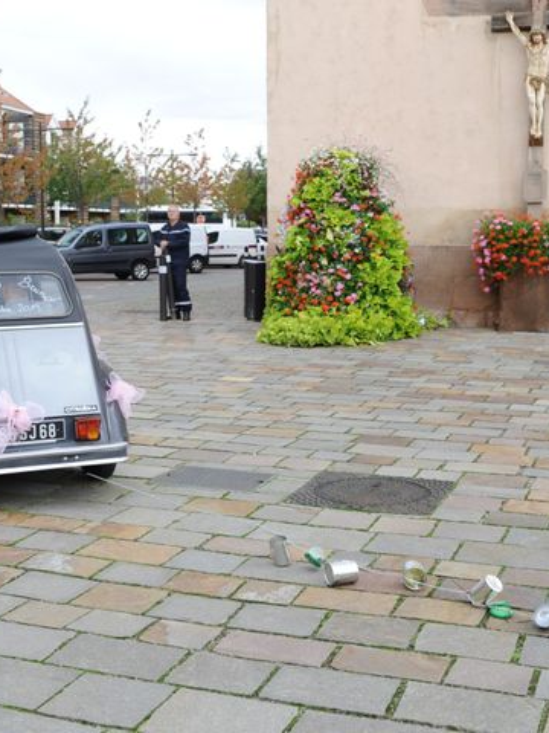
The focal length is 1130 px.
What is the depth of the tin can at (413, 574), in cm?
492.6
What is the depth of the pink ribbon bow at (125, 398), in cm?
688.7
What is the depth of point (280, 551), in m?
5.262
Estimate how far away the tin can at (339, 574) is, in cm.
493.8
